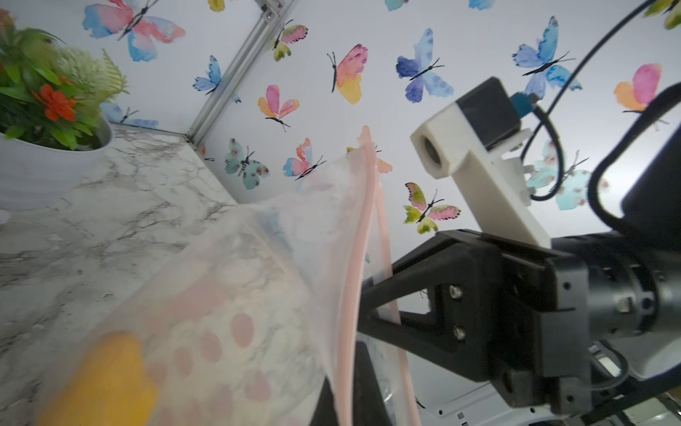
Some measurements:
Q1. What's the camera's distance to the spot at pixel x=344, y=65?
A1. Roughly 58.0cm

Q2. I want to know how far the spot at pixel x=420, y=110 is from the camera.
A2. Roughly 56.0cm

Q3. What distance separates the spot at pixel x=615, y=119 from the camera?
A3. Roughly 49.4cm

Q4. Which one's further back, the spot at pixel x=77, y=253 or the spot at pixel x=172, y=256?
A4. The spot at pixel x=172, y=256

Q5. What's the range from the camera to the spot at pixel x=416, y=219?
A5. Roughly 60.5cm

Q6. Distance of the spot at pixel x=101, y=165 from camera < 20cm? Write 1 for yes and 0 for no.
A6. 0

